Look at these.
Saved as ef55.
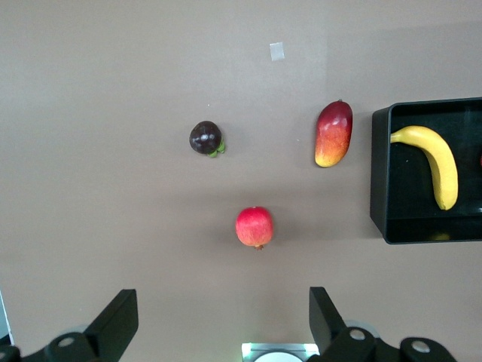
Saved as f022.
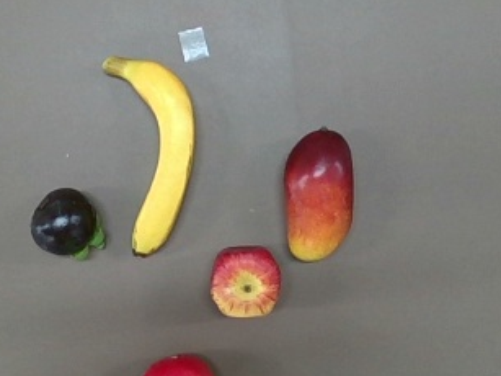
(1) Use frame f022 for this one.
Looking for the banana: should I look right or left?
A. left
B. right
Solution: A
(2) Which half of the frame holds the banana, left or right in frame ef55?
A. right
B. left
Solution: A
